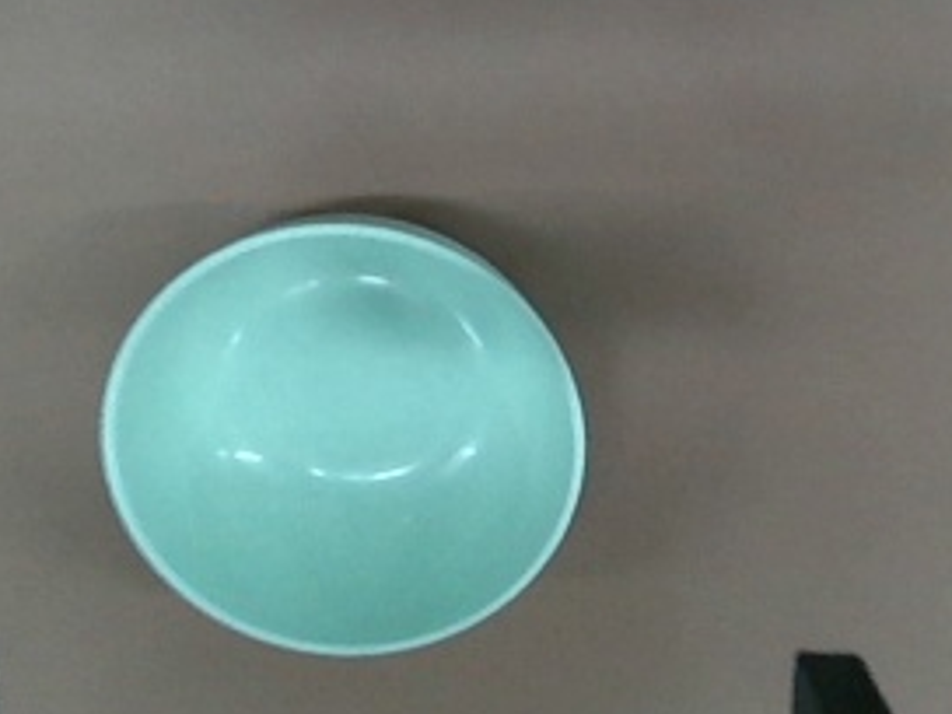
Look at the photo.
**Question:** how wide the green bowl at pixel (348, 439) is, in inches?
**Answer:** 5.3 in

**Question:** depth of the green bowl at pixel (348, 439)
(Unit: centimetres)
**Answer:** 42.7 cm

